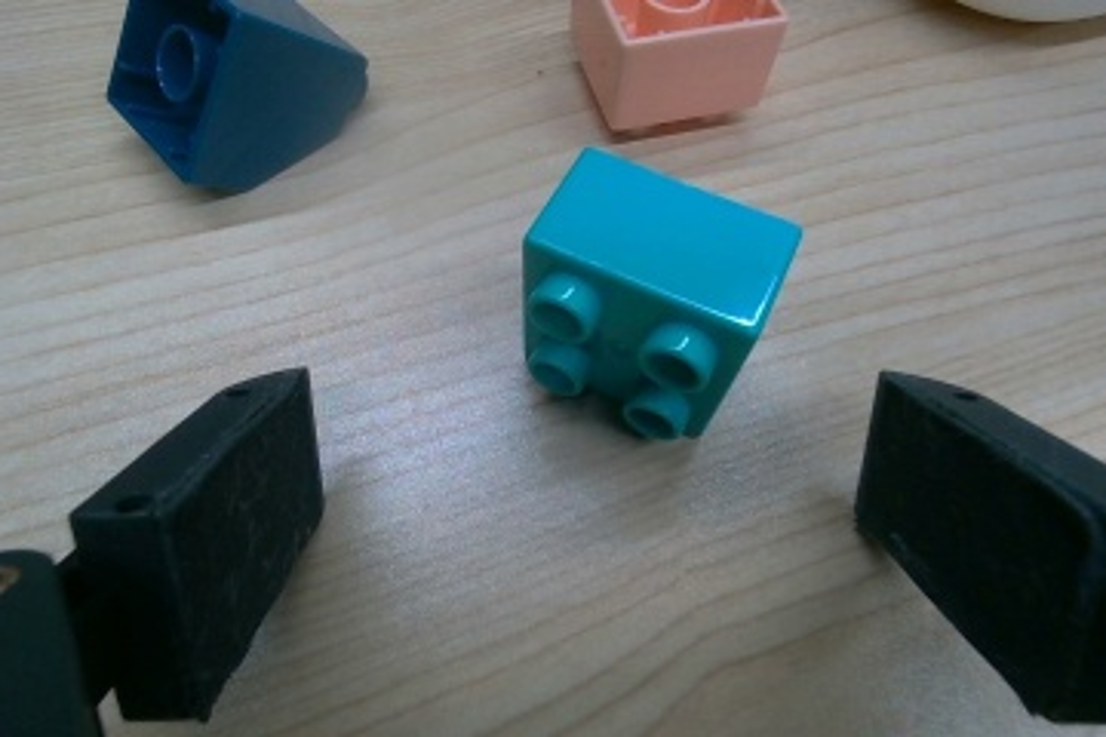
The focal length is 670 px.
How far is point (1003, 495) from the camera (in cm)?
6.5
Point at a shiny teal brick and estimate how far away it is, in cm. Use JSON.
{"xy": [662, 284], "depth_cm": 8.3}
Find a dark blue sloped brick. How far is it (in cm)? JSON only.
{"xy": [235, 84], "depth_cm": 11.5}
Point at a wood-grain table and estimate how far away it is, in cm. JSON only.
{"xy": [413, 584], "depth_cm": 9.6}
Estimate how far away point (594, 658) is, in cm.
9.2
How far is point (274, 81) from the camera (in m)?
0.12
